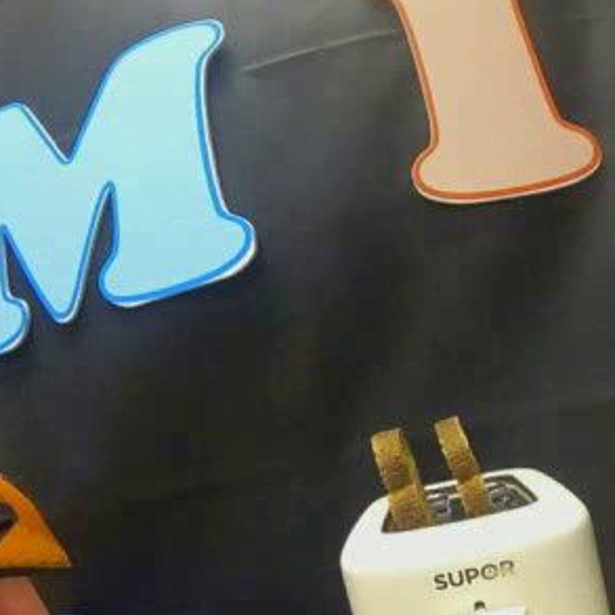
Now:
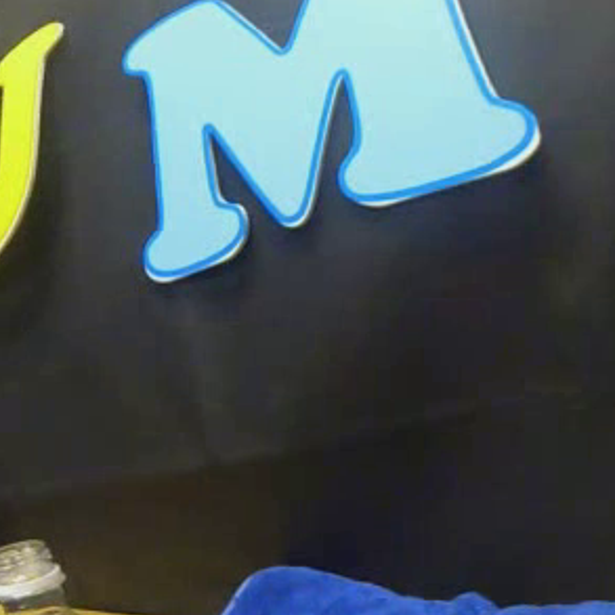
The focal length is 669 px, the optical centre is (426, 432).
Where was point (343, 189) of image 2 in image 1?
[102, 291]
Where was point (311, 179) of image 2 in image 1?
[79, 280]
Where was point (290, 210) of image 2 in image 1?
[62, 308]
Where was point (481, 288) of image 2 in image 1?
[209, 375]
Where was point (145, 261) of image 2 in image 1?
out of view
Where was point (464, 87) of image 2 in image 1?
[201, 201]
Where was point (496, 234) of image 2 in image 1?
[221, 329]
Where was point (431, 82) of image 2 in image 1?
[176, 196]
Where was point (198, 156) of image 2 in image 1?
out of view
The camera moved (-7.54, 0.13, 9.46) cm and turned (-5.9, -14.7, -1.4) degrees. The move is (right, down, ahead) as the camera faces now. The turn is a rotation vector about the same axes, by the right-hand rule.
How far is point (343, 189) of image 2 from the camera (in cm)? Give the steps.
Same point in image 1: (102, 291)
Lens distortion: too large to triangulate
Depth by eye ≈ 46.4 cm
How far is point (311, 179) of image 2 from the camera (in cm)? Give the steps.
Same point in image 1: (79, 280)
Lens distortion: too large to triangulate
Depth by eye ≈ 47.3 cm
